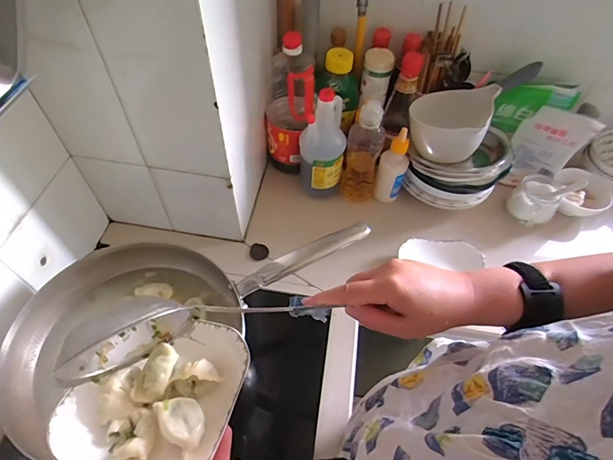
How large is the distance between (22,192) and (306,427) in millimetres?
686

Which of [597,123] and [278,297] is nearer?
[278,297]

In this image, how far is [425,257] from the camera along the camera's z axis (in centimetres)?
76.5

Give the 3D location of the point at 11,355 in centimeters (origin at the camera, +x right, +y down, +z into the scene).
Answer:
(-38.1, 16.2, 50.3)

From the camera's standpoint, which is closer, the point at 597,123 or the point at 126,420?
the point at 126,420

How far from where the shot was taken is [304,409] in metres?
0.851

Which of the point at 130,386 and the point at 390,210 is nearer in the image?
the point at 130,386

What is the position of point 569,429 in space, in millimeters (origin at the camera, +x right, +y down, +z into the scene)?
(146, 111, 216)

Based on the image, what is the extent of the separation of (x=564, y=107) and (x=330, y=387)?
0.730 m

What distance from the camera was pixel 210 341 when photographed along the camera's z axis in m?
0.437

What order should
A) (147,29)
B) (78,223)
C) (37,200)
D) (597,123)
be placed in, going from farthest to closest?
(597,123) > (78,223) > (37,200) > (147,29)

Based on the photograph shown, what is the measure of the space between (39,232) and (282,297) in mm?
409

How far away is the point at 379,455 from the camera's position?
0.326m

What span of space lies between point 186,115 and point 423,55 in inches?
18.99

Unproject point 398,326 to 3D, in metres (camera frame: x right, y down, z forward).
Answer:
(0.087, 0.092, 0.367)

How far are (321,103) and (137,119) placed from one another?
0.981 feet

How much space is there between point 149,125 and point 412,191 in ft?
1.748

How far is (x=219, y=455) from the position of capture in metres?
0.373

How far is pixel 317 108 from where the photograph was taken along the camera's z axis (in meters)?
0.682

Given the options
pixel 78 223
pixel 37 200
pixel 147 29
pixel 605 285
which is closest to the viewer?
pixel 605 285

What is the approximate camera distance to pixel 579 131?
32.50 inches

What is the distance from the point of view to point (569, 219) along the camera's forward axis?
0.884 meters

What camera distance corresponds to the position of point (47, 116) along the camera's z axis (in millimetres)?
596
